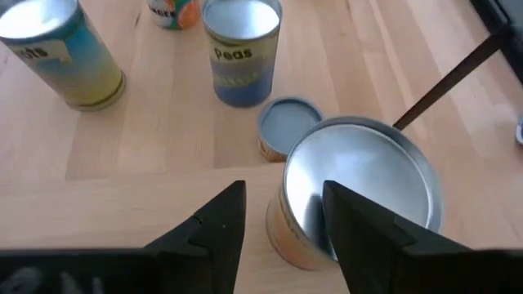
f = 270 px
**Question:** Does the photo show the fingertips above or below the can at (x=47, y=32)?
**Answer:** Below.

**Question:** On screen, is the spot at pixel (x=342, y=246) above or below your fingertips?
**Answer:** Below.

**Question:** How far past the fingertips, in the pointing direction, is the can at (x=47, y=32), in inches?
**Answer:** 4.8 in.

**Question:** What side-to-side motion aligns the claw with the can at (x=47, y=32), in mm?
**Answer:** Left 173 mm.

